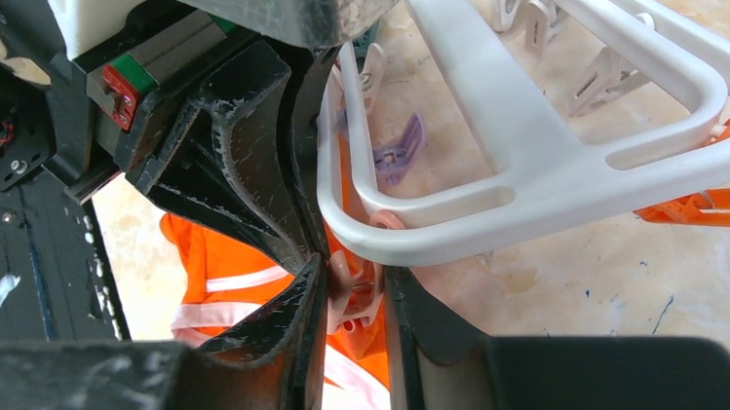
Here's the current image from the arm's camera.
Query: Relative to the gripper, how far over to the left or right is the purple clip @ (396, 156)?
Result: 0.022 m to the right, approximately.
Query: To get my fingers lined up with the orange clip @ (685, 209), which way and how far do I move sideways?
Result: Best guess: 0.108 m to the right.
Query: how far do the fingers have to go forward to get to the orange clip @ (685, 209)
Result: Still 0.007 m.
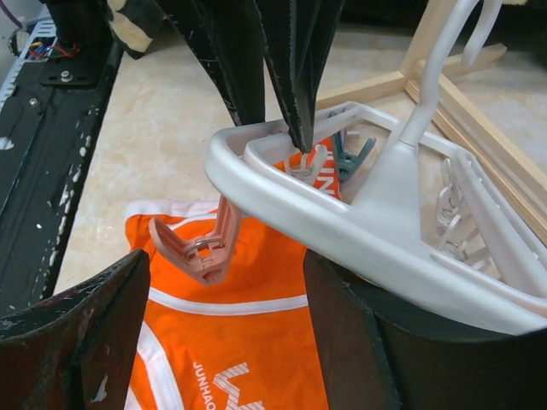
Query: Relative to the gripper, how far over to the left or right is the salmon-pink clip?
Result: 0.012 m to the left, approximately.
